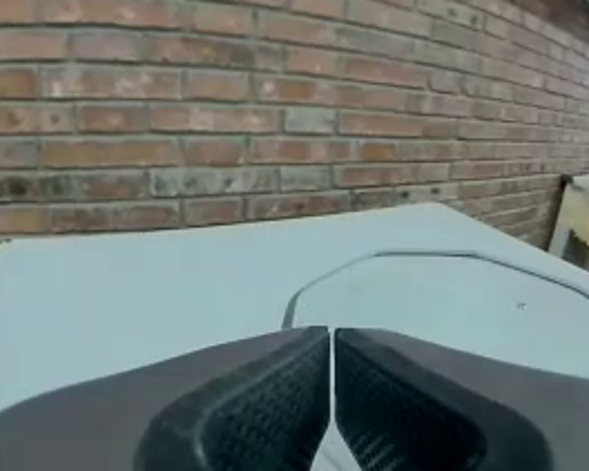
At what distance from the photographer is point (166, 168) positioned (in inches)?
22.40

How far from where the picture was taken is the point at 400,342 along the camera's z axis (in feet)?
0.336

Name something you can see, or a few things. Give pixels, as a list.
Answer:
- lid (503, 291)

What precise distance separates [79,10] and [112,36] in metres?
0.070

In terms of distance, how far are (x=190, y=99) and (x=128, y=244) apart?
0.260m

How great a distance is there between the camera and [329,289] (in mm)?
408

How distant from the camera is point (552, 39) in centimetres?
79.5

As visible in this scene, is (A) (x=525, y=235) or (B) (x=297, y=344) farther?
(A) (x=525, y=235)

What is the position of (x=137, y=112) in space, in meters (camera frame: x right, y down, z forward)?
(-0.265, -0.193, 0.510)

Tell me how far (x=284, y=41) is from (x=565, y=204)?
4.160 ft

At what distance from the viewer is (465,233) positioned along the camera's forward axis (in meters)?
0.561

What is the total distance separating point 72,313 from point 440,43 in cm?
84.6

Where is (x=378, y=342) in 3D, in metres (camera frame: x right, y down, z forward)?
(0.025, 0.034, 0.104)

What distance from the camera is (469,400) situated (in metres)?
0.069

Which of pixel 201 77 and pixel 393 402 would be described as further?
pixel 201 77

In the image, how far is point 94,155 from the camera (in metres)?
0.515

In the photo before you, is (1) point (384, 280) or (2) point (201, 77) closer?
(1) point (384, 280)

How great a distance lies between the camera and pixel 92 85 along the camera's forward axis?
0.467 m
